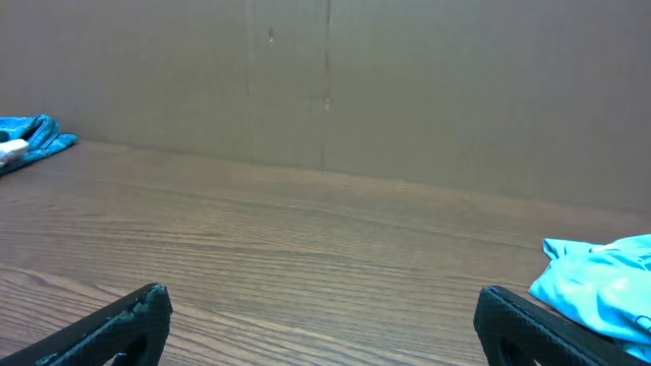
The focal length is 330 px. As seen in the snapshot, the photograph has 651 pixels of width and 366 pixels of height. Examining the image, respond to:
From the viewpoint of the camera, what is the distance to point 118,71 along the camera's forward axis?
2.167 ft

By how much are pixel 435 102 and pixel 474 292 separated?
314 millimetres

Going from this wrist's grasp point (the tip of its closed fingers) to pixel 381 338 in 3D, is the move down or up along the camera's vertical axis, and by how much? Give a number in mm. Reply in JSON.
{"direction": "down", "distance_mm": 111}

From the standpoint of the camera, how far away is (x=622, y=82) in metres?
0.48

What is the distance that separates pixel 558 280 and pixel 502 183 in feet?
0.85

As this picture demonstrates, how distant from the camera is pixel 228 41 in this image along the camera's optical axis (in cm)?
58.2

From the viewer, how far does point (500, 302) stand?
0.08 m

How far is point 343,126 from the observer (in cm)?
60.1

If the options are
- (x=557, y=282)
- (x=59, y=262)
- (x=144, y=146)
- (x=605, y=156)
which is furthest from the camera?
(x=144, y=146)

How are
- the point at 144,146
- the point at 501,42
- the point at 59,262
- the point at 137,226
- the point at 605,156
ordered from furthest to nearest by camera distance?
the point at 144,146 > the point at 605,156 > the point at 501,42 > the point at 137,226 > the point at 59,262

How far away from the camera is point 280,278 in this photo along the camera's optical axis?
1.224ft

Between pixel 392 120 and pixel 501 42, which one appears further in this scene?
pixel 392 120

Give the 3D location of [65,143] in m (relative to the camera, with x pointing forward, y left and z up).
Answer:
(0.690, 0.543, 0.080)

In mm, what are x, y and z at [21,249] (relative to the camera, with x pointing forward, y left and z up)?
(395, 363, -82)

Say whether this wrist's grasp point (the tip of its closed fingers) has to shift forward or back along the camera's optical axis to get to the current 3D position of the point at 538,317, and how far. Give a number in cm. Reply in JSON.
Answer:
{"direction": "back", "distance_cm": 2.4}

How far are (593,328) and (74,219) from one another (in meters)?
0.63

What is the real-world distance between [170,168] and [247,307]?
0.40m

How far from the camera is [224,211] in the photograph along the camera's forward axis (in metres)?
0.50

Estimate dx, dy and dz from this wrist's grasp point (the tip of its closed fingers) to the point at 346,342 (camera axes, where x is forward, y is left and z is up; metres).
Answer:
(0.205, -0.022, -0.112)

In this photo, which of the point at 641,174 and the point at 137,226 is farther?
the point at 641,174

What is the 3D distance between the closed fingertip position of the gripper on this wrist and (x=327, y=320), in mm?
247

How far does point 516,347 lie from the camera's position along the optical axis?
7.9 centimetres

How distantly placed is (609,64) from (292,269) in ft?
1.75

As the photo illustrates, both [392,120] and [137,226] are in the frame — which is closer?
[137,226]

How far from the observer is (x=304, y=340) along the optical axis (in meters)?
0.30

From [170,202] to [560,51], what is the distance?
2.061 ft

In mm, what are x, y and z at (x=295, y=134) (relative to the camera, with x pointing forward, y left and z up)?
(628, 51, 89)
